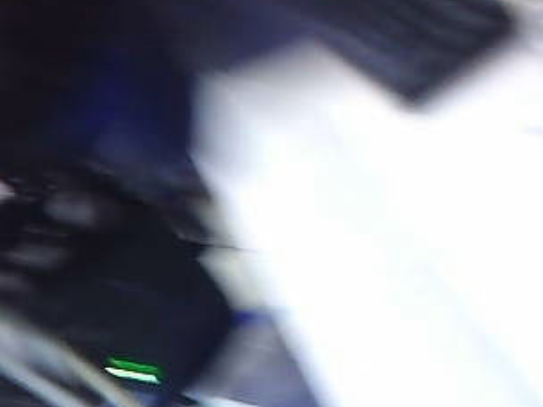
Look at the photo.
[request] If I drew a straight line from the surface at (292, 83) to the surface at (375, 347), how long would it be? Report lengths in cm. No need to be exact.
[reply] That's roughly 46 cm.
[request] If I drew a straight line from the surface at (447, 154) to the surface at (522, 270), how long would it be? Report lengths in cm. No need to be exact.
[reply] That's roughly 17 cm.
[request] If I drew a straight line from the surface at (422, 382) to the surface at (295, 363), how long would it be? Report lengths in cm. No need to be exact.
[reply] That's roughly 12 cm.
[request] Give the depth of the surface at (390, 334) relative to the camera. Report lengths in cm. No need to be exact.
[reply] It's 59 cm away.
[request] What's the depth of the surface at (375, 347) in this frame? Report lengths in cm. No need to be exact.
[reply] It's about 59 cm away.
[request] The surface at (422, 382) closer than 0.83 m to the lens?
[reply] Yes.
